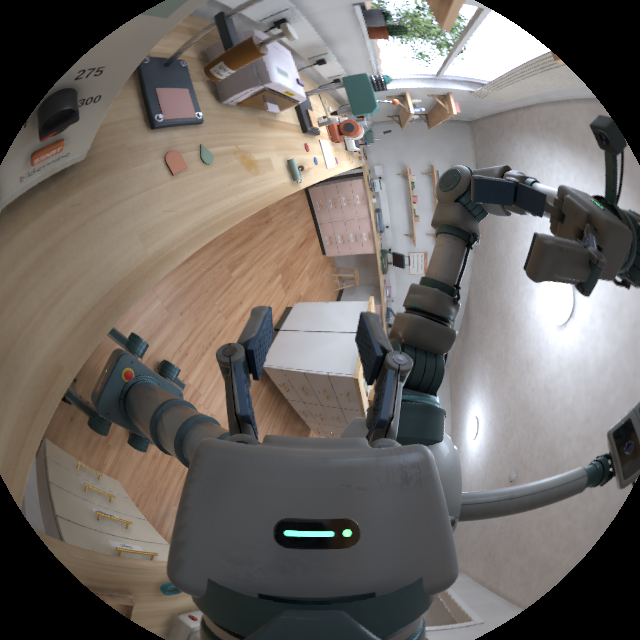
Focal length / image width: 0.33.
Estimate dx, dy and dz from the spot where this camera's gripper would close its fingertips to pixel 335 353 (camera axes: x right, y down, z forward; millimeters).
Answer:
(118, 238, 1429)

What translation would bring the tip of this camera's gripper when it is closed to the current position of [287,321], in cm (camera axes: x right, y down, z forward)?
(-30.3, 0.5, 186.7)

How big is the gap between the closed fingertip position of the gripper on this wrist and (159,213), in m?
0.270

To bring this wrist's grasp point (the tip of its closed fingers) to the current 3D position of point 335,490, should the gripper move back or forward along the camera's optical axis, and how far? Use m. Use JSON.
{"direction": "back", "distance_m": 0.096}

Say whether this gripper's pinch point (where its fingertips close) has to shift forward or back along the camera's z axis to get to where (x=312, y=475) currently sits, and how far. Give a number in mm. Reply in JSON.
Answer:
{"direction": "back", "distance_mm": 93}

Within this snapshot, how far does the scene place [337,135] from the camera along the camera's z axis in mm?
834

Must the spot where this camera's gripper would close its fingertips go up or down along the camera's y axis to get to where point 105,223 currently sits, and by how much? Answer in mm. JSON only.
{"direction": "up", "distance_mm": 119}

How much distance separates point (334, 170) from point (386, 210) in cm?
225.0

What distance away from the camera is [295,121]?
516 millimetres

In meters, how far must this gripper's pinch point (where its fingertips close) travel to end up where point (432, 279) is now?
0.255

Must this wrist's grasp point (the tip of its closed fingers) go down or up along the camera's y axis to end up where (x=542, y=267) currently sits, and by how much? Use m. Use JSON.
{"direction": "up", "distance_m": 0.035}

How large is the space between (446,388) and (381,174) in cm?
463.6

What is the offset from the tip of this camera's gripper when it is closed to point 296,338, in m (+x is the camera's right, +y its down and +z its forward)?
(-0.195, 0.147, 1.658)

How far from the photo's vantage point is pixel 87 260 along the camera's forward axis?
12.4 cm

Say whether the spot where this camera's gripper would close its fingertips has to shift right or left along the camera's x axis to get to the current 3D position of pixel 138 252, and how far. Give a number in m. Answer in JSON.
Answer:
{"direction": "left", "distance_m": 0.220}

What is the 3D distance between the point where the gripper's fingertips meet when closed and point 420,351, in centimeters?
23.5

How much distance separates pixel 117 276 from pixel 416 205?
3183 millimetres

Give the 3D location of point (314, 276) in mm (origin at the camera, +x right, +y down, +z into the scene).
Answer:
(-75, -590, 2861)

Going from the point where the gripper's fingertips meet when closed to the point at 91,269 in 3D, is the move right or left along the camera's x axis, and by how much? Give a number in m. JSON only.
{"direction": "left", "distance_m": 0.243}

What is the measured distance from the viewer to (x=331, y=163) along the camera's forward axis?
84.9 centimetres
